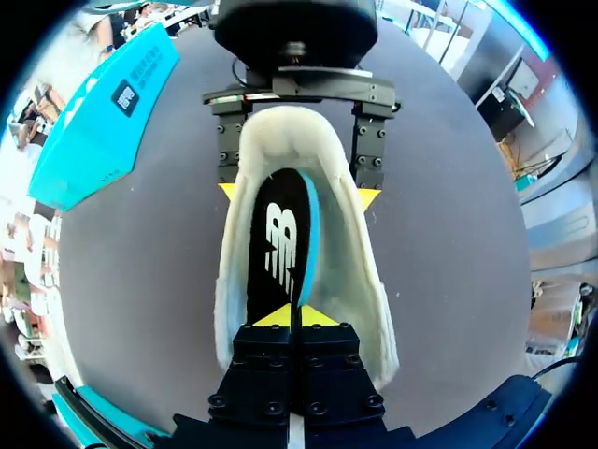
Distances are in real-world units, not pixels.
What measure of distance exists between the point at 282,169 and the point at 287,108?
3.7 centimetres

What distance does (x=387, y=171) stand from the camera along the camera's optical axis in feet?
0.634

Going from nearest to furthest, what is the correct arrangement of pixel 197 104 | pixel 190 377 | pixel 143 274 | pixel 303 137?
1. pixel 303 137
2. pixel 190 377
3. pixel 143 274
4. pixel 197 104

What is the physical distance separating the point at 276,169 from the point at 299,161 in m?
0.014

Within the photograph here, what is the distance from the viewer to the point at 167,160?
20.7 centimetres

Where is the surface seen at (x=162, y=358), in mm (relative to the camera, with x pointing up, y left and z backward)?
(-151, 158, -153)

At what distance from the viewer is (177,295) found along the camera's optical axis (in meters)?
0.171

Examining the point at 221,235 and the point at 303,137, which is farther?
the point at 221,235

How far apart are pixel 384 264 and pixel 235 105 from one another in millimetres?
181

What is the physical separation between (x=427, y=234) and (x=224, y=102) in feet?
0.720

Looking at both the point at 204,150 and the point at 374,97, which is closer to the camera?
the point at 374,97

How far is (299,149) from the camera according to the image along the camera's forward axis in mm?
87

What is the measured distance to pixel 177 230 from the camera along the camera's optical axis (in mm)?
186

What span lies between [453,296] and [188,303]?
0.939 ft

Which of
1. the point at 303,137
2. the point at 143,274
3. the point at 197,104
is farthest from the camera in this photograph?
the point at 197,104

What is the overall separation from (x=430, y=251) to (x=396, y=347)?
4.14 inches

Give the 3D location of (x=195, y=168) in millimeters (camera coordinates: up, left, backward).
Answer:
(70, 118, -201)

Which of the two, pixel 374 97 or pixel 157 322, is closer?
pixel 374 97

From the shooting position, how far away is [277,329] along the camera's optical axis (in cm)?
8.4

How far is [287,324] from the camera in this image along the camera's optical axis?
90mm

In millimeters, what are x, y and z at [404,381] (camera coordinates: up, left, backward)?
(-165, -116, -143)

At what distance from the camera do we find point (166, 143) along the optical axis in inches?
8.41

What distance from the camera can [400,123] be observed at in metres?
0.209
